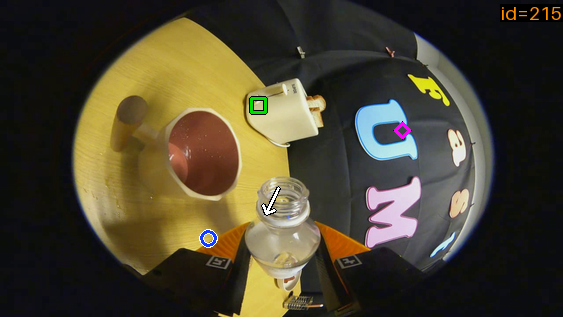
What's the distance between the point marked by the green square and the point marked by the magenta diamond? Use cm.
Measured point to point, the point marked by the green square and the point marked by the magenta diamond are 65.3 centimeters apart.
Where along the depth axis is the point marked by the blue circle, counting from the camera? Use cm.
The distance from the camera to the point marked by the blue circle is 17.8 centimeters.
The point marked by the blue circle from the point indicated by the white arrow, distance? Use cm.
As the crow flies, the point marked by the blue circle to the point indicated by the white arrow is 17.2 centimeters.
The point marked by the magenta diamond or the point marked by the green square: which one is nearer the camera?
Checking the point marked by the magenta diamond against the point marked by the green square, the one with less depth is the point marked by the green square.
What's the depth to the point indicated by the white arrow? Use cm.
The depth of the point indicated by the white arrow is 8.9 centimeters.
